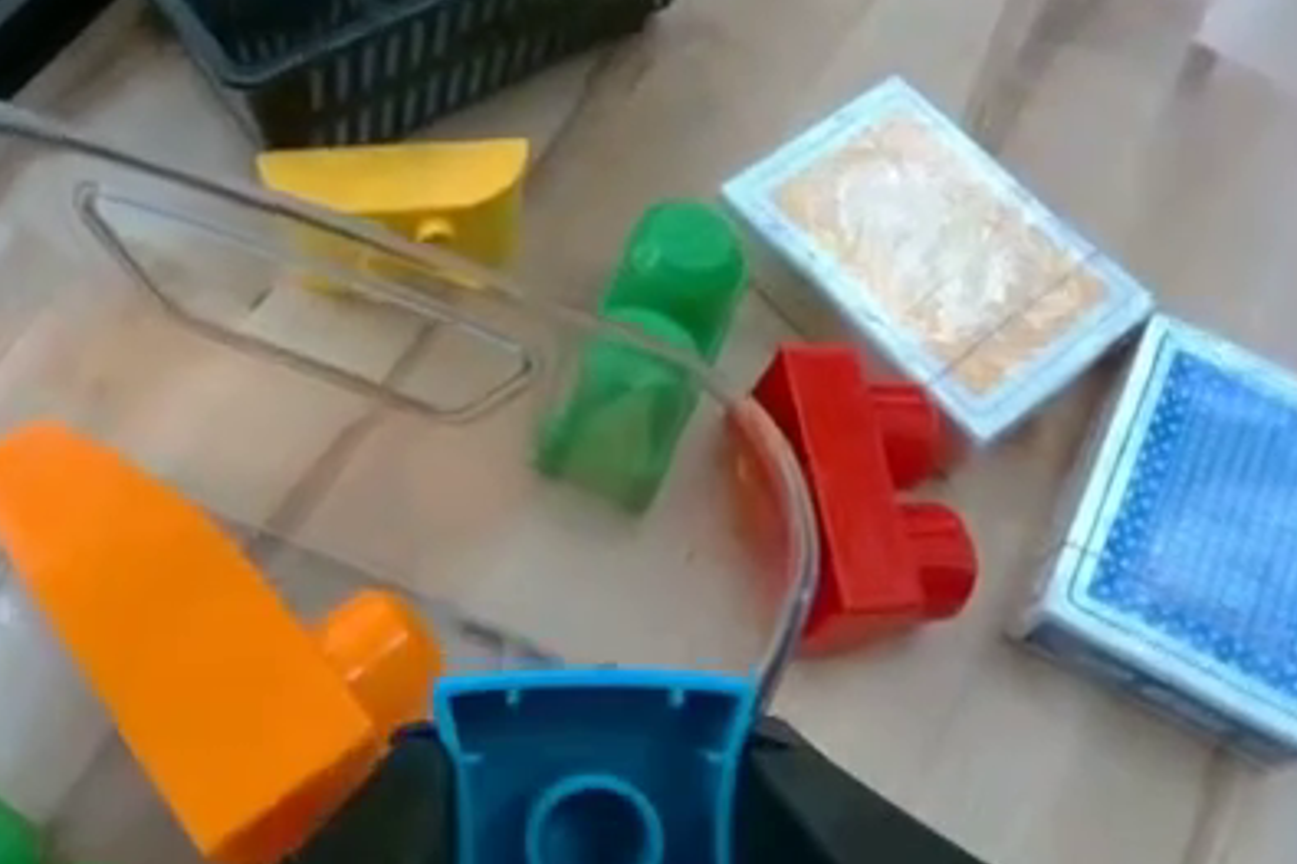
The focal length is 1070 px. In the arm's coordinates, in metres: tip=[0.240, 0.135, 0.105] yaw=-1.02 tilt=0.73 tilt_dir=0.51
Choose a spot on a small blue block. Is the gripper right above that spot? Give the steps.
Small blue block: at (582, 842)
Going straight down, the gripper lands at: (594, 768)
Offset right in the image ≈ -0.002 m
Offset up in the image ≈ -0.008 m
Image right, in the arm's axes = (cos(yaw), sin(yaw)) = (cos(-1.02), sin(-1.02)) = (0.523, -0.852)
Image up, in the arm's axes = (-sin(yaw), cos(yaw)) = (0.852, 0.523)
Move = offset right × image right + offset up × image up = -0.002 × (0.523, -0.852) + (-0.008) × (0.852, 0.523) = (-0.008, -0.002) m
New position = tip + move = (0.240, 0.135) + (-0.008, -0.002) = (0.232, 0.133) m
Distance to move = √((-0.008)² + (-0.002)²) = 0.008 m
Lined up (within 0.02 m)? 0.008 < 0.02, so yes
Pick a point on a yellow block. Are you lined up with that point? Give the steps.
Yellow block: at (405, 195)
Going straight down, the gripper lands at: (594, 768)
Offset right in the image ≈ -0.029 m
Offset up in the image ≈ 0.150 m
Image right, in the arm's axes = (cos(yaw), sin(yaw)) = (cos(-1.02), sin(-1.02)) = (0.523, -0.852)
Image up, in the arm's axes = (-sin(yaw), cos(yaw)) = (0.852, 0.523)
Move = offset right × image right + offset up × image up = -0.029 × (0.523, -0.852) + 0.150 × (0.852, 0.523) = (0.113, 0.103) m
New position = tip + move = (0.240, 0.135) + (0.113, 0.103) = (0.353, 0.238) m
Distance to move = √(0.113² + 0.103²) = 0.153 m
Lined up (within 0.02 m)? 0.153 ≥ 0.02, so no
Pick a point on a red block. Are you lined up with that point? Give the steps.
Red block: at (852, 491)
Going straight down, the gripper lands at: (594, 768)
Offset right in the image ≈ 0.066 m
Offset up in the image ≈ 0.077 m
Image right, in the arm's axes = (cos(yaw), sin(yaw)) = (cos(-1.02), sin(-1.02)) = (0.523, -0.852)
Image up, in the arm's axes = (-sin(yaw), cos(yaw)) = (0.852, 0.523)
Move = offset right × image right + offset up × image up = 0.066 × (0.523, -0.852) + 0.077 × (0.852, 0.523) = (0.100, -0.016) m
New position = tip + move = (0.240, 0.135) + (0.100, -0.016) = (0.340, 0.119) m
Distance to move = √(0.100² + (-0.016)²) = 0.101 m
Lined up (within 0.02 m)? 0.101 ≥ 0.02, so no
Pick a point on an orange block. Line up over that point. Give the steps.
Orange block: at (165, 652)
Going straight down, the gripper lands at: (594, 768)
Offset right in the image ≈ -0.071 m
Offset up in the image ≈ 0.040 m
Image right, in the arm's axes = (cos(yaw), sin(yaw)) = (cos(-1.02), sin(-1.02)) = (0.523, -0.852)
Image up, in the arm's axes = (-sin(yaw), cos(yaw)) = (0.852, 0.523)
Move = offset right × image right + offset up × image up = -0.071 × (0.523, -0.852) + 0.040 × (0.852, 0.523) = (-0.003, 0.081) m
New position = tip + move = (0.240, 0.135) + (-0.003, 0.081) = (0.237, 0.216) m
Distance to move = √((-0.003)² + 0.081²) = 0.081 m
Lined up before moving (within 0.02 m)? 0.081 ≥ 0.02, so no
